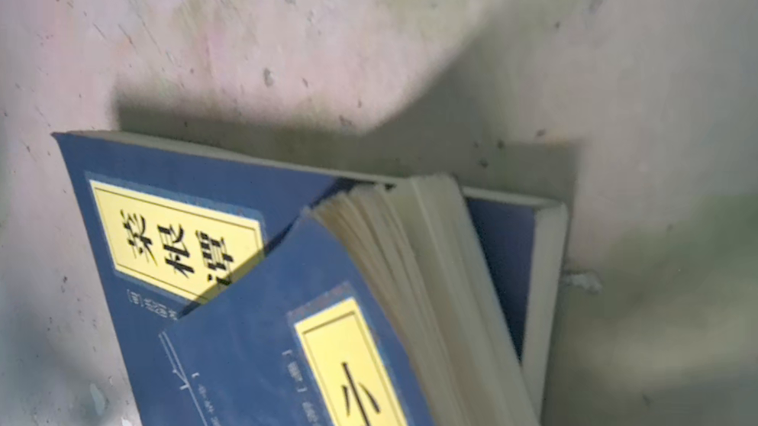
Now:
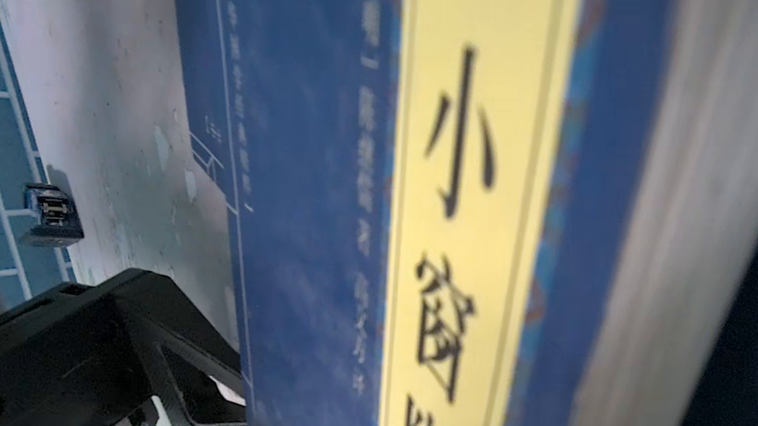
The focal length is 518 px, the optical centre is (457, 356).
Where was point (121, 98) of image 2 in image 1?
[52, 356]
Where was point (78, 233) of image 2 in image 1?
out of view
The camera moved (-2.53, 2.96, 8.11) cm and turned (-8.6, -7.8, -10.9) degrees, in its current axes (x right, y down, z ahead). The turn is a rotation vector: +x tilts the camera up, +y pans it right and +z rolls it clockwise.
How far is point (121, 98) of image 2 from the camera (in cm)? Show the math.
Same point in image 1: (52, 356)
Lens distortion: small, but non-square pixels can throw off triangulation
Depth by eye ≈ 26.3 cm
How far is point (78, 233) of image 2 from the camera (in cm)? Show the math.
Same point in image 1: out of view, so can't triangulate
Depth by eye ≈ 46.8 cm
